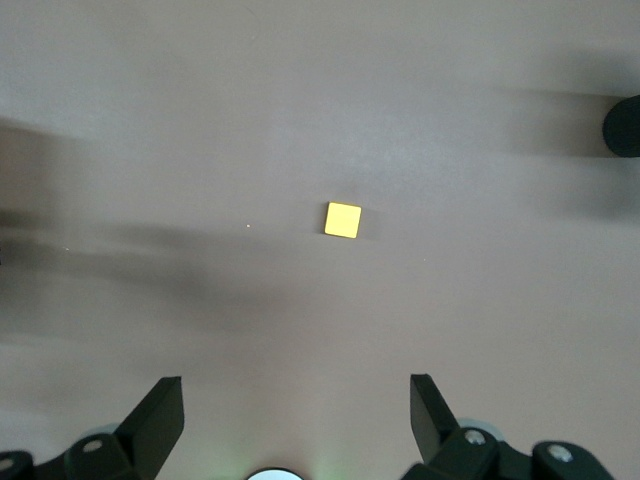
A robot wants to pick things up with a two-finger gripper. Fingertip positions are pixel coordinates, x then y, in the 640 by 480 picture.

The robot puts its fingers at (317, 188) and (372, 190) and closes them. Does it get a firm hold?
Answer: No

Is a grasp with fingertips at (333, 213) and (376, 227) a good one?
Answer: No

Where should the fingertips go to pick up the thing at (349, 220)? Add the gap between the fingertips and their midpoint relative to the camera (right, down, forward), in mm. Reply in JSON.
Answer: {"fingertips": [[321, 215], [362, 222]], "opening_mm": 69, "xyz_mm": [32, -36, 629]}

